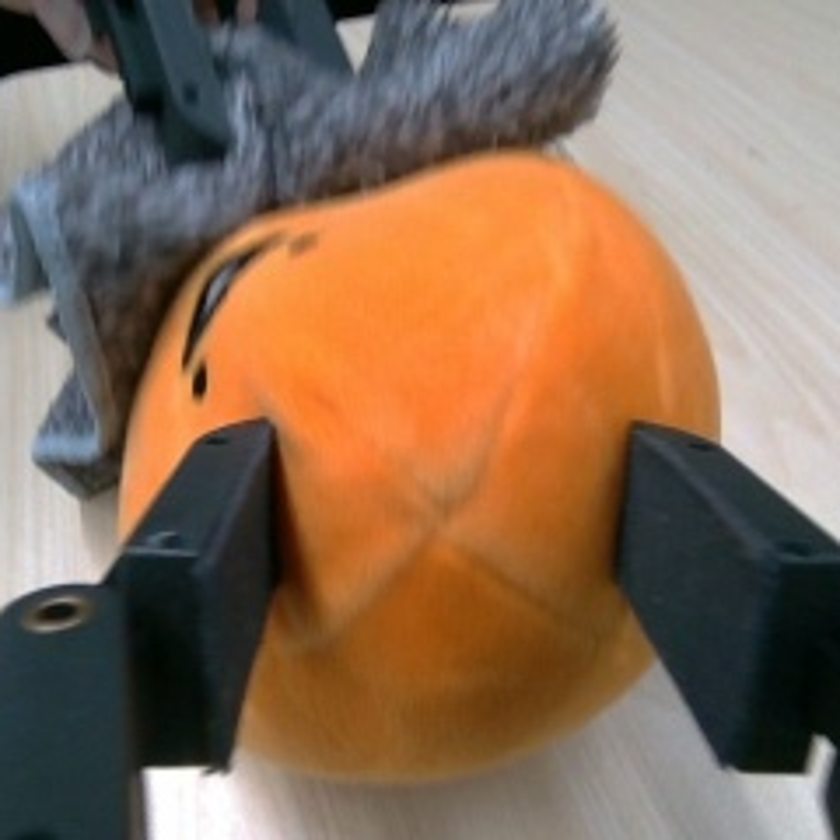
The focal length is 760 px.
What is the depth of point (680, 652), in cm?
8.6
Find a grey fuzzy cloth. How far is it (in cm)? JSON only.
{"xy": [484, 82], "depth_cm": 14.1}
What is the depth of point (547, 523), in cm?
9.5
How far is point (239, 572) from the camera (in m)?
0.078
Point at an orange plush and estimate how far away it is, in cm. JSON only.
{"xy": [442, 320], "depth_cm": 9.5}
